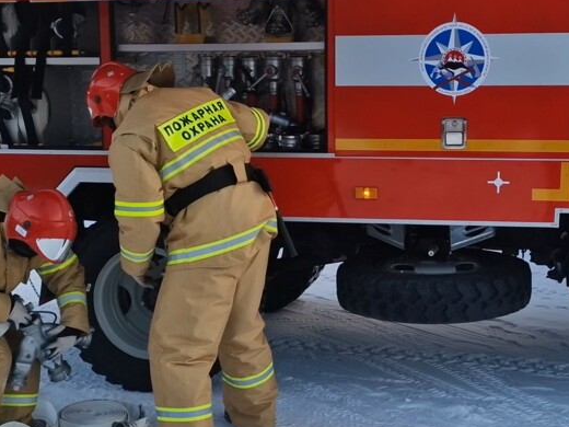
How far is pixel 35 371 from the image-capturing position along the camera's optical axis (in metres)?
4.57

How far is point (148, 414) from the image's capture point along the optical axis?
4.99m

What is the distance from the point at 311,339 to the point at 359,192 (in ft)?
5.48

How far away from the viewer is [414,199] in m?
4.91

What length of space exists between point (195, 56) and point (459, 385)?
224 cm

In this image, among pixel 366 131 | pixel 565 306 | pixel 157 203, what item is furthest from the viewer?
pixel 565 306

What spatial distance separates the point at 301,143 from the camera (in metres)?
5.15

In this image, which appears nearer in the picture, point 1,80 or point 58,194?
point 58,194

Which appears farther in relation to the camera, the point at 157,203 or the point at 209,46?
the point at 209,46

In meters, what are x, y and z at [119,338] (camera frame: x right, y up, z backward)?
(-0.87, -0.66, -5.34)

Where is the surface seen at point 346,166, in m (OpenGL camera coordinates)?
(0.30, 0.23, -4.98)

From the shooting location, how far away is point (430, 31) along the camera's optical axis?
4802 mm

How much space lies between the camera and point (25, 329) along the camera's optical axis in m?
4.38

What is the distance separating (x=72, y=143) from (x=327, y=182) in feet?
4.89

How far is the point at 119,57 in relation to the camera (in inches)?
211

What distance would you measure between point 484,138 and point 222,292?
150 centimetres

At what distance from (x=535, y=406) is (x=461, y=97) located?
155 centimetres

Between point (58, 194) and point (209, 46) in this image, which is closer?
point (58, 194)

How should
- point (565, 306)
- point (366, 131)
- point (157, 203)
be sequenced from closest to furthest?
point (157, 203), point (366, 131), point (565, 306)

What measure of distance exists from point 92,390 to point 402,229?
185cm

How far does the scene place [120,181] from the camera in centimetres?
418

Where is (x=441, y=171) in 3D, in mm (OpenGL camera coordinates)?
(749, 200, -4862)

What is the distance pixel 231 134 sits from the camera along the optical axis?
4378 millimetres
